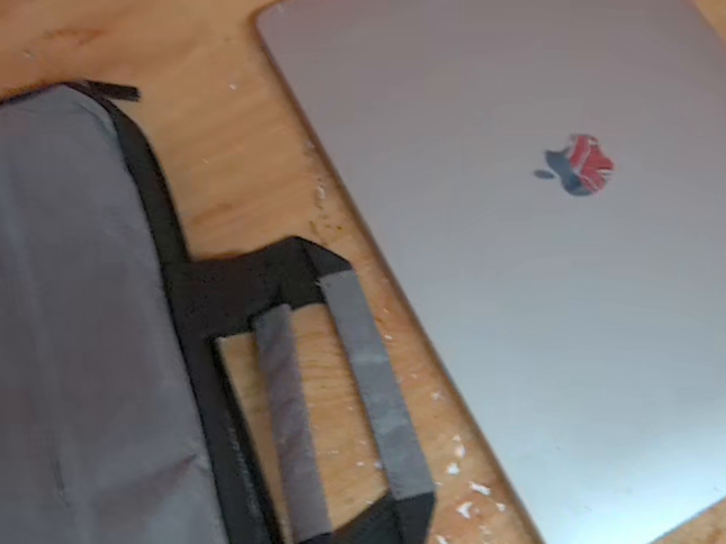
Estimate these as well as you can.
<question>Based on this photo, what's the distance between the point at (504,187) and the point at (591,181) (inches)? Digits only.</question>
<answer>1.7</answer>
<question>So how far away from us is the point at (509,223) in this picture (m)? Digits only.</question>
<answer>0.381</answer>
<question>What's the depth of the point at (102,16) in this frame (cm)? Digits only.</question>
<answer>41.1</answer>
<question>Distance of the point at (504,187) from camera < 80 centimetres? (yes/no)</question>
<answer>yes</answer>
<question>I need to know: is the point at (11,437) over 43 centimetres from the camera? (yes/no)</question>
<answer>no</answer>
